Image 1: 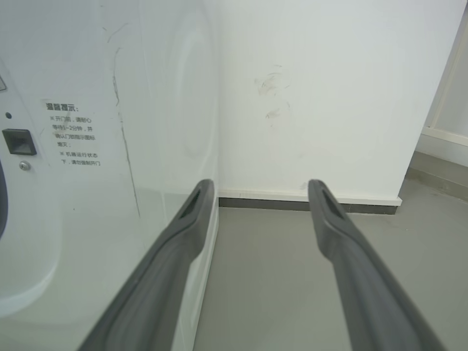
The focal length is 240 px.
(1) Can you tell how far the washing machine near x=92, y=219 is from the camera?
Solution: approx. 22.2 cm
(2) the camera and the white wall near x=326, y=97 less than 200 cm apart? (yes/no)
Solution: yes
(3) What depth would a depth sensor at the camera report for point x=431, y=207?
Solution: approx. 95.2 cm
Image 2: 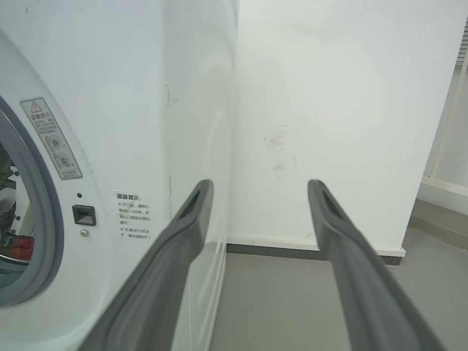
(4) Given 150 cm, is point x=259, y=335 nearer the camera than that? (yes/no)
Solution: yes
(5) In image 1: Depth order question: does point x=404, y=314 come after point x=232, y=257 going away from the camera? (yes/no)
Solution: no
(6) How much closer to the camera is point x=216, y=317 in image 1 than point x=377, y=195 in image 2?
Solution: 27.1 cm
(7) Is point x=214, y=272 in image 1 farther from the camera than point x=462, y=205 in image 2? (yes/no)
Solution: no
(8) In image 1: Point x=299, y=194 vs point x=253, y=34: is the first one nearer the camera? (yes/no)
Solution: no
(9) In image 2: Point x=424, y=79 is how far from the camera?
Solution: approx. 70.8 cm
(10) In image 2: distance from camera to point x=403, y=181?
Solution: approx. 81.7 cm
